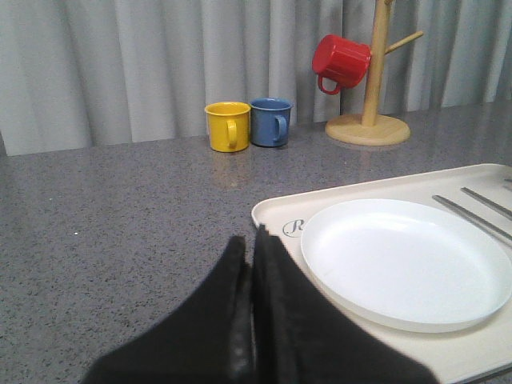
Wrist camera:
**Question:** If the photo is rotated 90 degrees clockwise, which ends up farther right: the wooden mug tree or the red mug?
**Answer:** the red mug

**Question:** A person stands in front of the camera, facing it. Which of their hands, right or left, is farther from the wooden mug tree?
**Answer:** right

